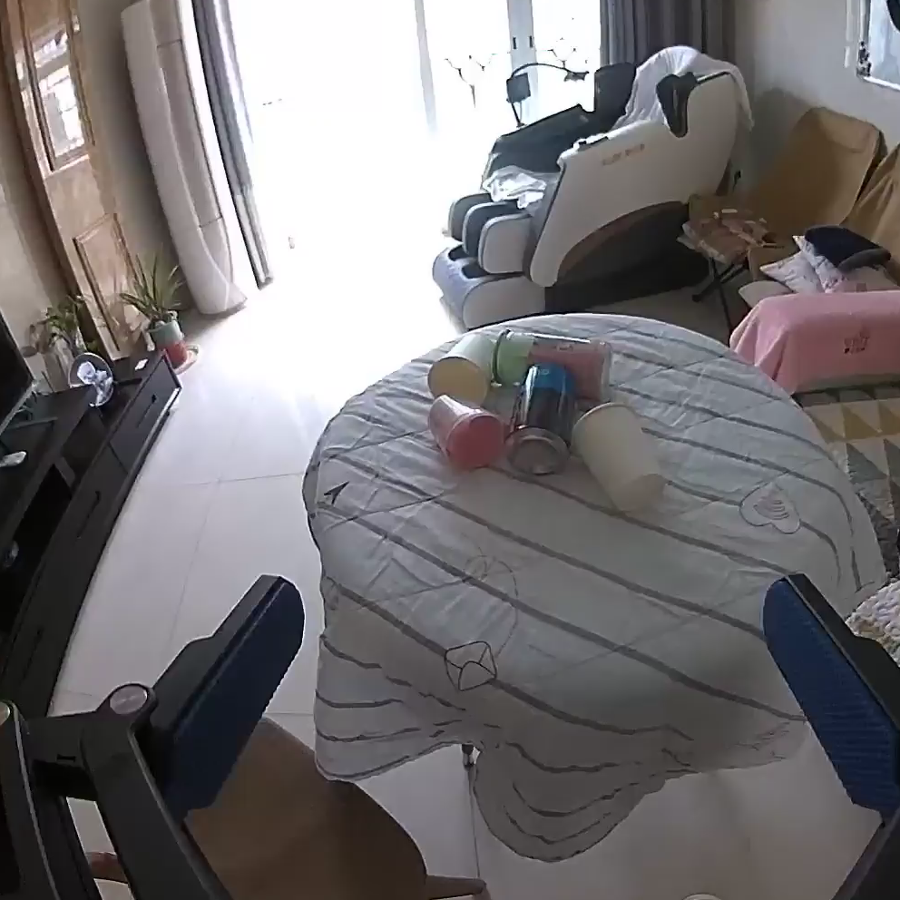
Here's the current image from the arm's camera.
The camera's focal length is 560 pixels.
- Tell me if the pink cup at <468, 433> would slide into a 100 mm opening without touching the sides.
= Yes
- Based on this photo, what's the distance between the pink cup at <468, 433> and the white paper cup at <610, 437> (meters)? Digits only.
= 0.142
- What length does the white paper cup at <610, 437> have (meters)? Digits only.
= 0.107
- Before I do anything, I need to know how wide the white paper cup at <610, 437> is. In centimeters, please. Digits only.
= 6.4
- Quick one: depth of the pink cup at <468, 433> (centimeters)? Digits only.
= 56.0
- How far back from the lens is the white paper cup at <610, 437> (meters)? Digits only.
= 0.525
